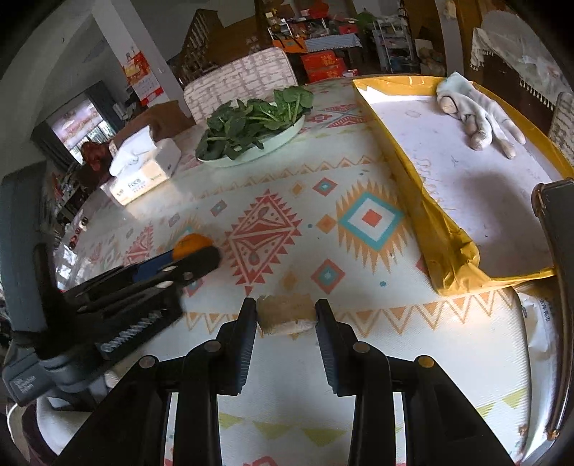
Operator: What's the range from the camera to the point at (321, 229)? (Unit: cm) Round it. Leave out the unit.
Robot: 16
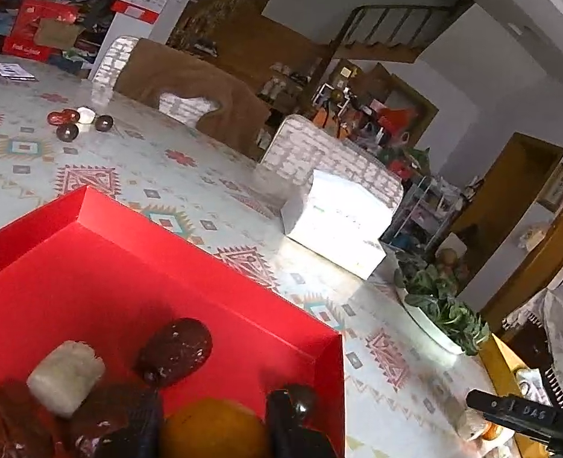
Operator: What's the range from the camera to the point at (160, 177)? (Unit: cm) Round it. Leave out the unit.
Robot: 43
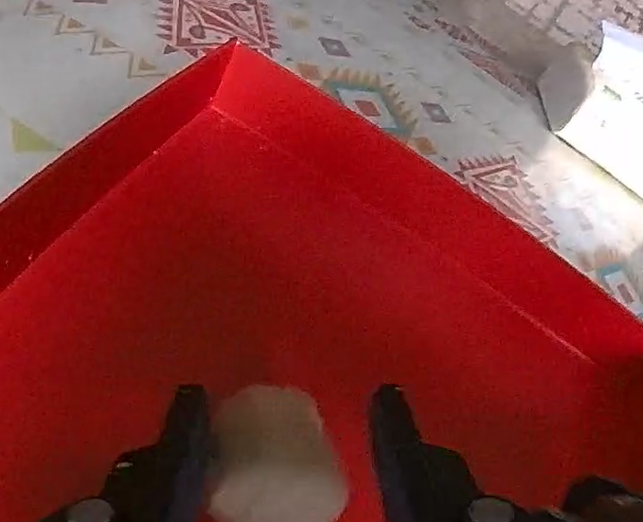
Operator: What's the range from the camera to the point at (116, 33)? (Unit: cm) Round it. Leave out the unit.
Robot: 24
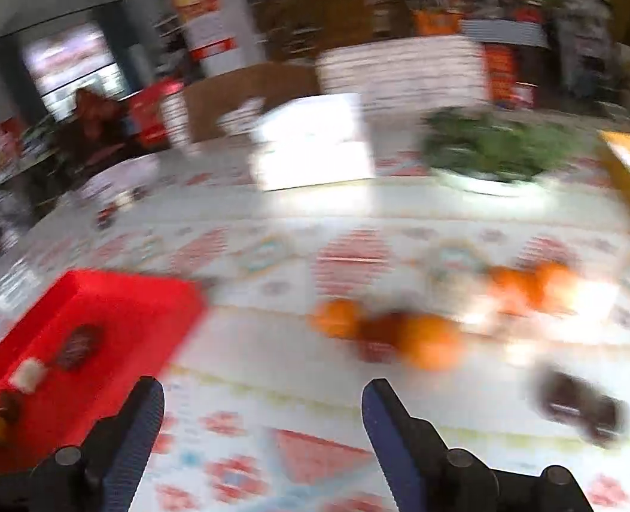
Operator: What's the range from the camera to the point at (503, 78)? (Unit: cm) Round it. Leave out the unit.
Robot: 177
